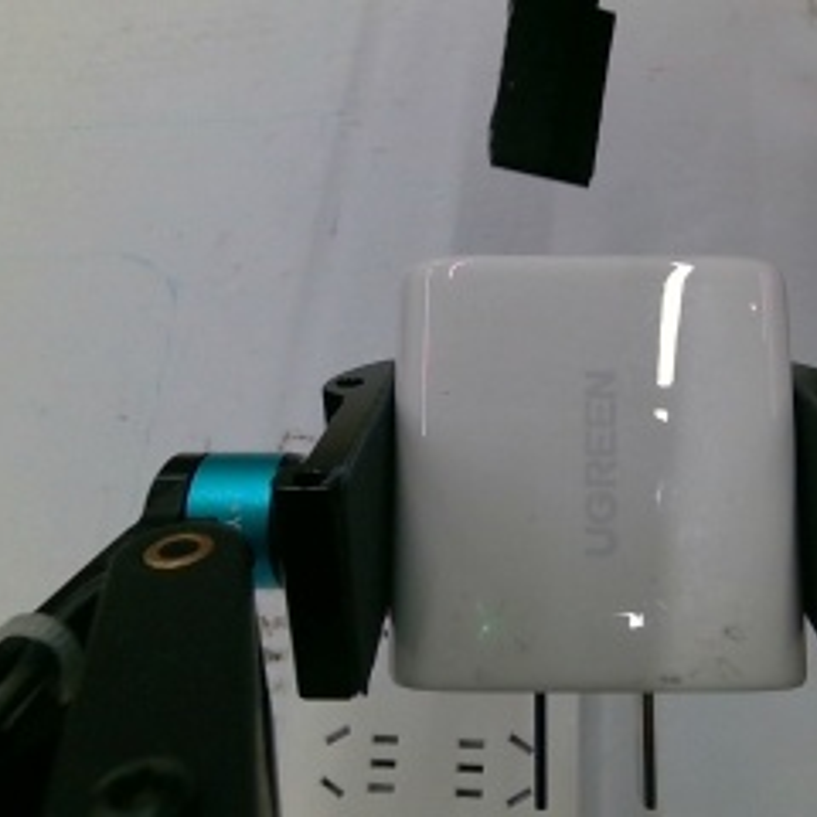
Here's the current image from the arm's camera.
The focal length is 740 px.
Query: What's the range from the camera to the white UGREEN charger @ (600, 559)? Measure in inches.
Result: 3 inches
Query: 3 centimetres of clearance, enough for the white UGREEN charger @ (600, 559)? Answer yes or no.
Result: no
